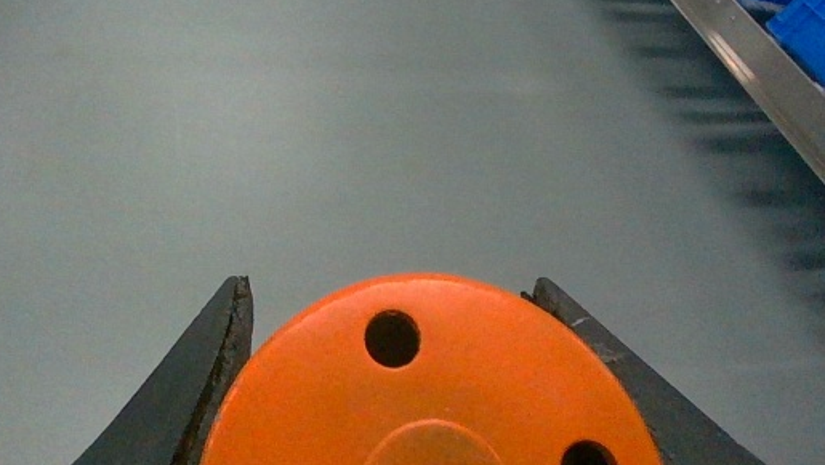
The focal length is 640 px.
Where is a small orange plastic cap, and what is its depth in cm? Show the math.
Pixel: (425, 400)
Edges: (225, 401), (630, 401)
Size in the image = 630 - 225 = 405 px
True size: about 4.2 cm
Depth = focal length * true size / size in the image = 640 * 4.2 / 405 = 6.6 cm
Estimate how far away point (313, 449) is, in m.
0.062
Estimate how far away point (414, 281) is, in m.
0.071
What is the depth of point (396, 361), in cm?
6.8
